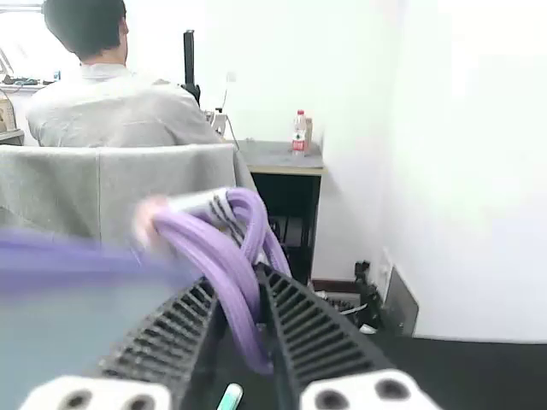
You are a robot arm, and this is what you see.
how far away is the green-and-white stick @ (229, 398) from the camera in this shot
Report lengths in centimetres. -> 45.0
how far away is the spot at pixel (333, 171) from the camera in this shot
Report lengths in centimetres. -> 180.3
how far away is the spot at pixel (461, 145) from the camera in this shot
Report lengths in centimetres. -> 105.3
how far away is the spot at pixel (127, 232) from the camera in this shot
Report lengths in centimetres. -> 73.4
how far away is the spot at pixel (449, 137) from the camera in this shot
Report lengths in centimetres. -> 112.8
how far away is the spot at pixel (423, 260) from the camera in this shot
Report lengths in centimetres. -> 122.3
